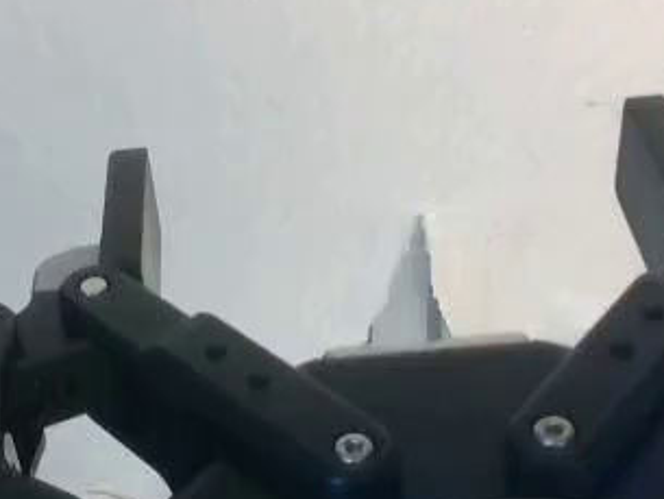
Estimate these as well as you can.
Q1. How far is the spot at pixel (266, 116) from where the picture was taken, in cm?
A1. 65.7 cm

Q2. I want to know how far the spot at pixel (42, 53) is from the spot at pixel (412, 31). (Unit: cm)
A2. 17.4 cm

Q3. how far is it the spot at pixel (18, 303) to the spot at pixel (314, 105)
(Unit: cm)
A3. 21.4 cm

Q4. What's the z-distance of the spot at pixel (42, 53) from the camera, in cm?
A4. 62.4 cm

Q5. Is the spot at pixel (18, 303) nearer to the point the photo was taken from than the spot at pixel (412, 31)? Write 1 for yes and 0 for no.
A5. 0

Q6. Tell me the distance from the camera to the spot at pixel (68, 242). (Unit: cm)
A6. 70.8 cm

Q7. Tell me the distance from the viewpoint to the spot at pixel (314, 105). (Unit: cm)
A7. 65.3 cm

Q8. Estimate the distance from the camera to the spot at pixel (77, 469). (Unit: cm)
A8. 84.5 cm

